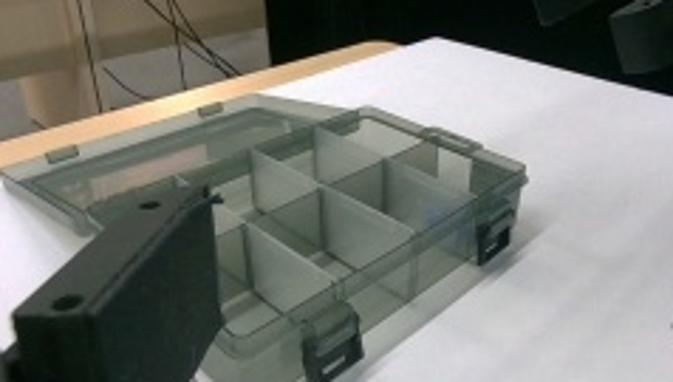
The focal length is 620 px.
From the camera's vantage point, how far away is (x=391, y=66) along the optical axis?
651 mm

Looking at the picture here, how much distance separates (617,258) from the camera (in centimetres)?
33.0

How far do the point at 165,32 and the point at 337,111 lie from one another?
35.52 inches

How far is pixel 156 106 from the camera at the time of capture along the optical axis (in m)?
0.597

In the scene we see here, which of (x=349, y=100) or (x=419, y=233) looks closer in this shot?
(x=419, y=233)

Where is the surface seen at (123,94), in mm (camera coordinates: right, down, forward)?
(-417, -191, 1256)

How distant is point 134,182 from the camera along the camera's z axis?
1.351ft

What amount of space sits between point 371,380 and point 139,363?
0.678 feet

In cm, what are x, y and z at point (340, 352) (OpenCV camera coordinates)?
(0.2, 6.6, 25.4)

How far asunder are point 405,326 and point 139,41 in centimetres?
108.1

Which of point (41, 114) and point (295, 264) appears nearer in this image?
point (295, 264)

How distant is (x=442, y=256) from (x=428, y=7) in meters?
0.936

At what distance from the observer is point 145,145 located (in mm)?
457

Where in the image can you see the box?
(284, 230)

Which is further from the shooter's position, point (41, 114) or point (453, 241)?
point (41, 114)

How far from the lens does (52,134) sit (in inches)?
21.19

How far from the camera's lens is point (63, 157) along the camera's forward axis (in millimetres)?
432

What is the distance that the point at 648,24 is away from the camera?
0.620 ft
